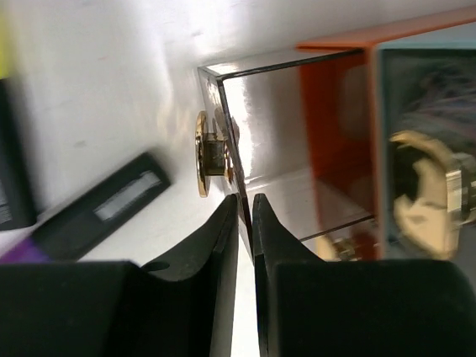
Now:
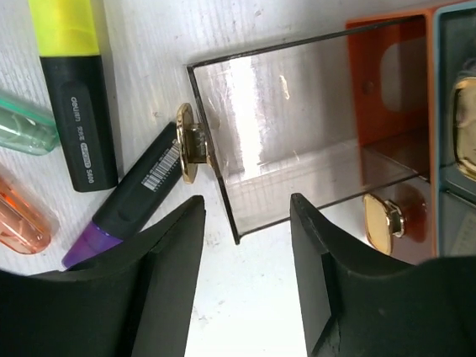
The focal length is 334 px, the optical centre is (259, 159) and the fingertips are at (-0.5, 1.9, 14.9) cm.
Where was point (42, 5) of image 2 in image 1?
out of view
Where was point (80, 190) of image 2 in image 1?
out of view
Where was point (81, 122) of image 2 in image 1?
out of view
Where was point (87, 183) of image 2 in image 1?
out of view
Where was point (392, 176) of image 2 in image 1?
[347, 216]
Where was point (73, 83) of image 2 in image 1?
out of view
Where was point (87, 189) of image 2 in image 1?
[1, 228]
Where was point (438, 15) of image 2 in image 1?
[380, 51]
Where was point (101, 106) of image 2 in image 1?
[13, 137]
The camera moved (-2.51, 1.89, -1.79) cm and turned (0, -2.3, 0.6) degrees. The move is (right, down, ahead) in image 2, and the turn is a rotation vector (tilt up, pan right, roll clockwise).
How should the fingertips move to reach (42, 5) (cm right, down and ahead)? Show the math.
In image 1: out of view, so can't triangulate
Depth by eye ≈ 14.9 cm
Right of the camera ≈ -9.8 cm
Down from the camera ≈ -7.0 cm
Offset = (right, down, depth) - fingertips = (-9.8, -7.0, 14.9) - (-0.5, 1.9, 14.9) = (-9.3, -8.9, 0.0) cm
Between the fingers? no
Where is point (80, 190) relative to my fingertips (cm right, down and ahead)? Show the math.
In image 1: out of view, so can't triangulate
Depth by eye ≈ 18.3 cm
Right of the camera = (x - centre x) × depth / focal length = (80 - 259) × 18.3 / 334 = -9.8 cm
Down from the camera = (y - centre y) × depth / focal length = (190 - 159) × 18.3 / 334 = 1.7 cm
Offset = (right, down, depth) - fingertips = (-9.8, 1.7, 18.3) - (-0.5, 1.9, 14.9) = (-9.3, -0.2, 3.4) cm
Between the fingers? no
